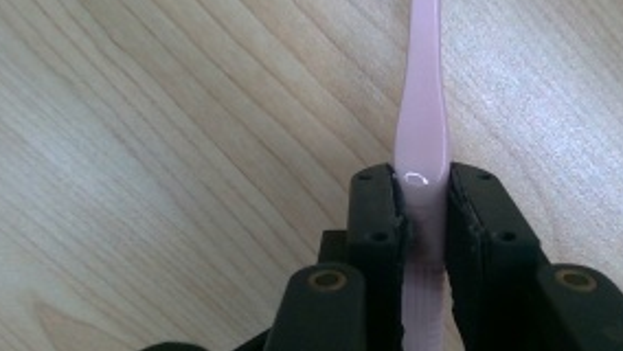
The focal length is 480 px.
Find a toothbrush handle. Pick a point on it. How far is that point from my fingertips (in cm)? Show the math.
Where the fingertips would meet: pixel (416, 202), depth ≈ 11.2 cm
Toothbrush handle: pixel (422, 99), depth ≈ 9.9 cm
Forward = object depth - fingertip depth = 9.9 - 11.2 = -1.3 cm
Right of the fingertips ≈ 0.0 cm
Down from the fingertips ≈ -2.2 cm
Total distance = √(forward² + right² + down²) = √((-1.3)² + 0.0² + (-2.2)²) = 2.6 cm
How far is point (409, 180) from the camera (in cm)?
9.4
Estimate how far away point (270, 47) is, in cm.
13.8
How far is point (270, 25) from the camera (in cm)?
13.7
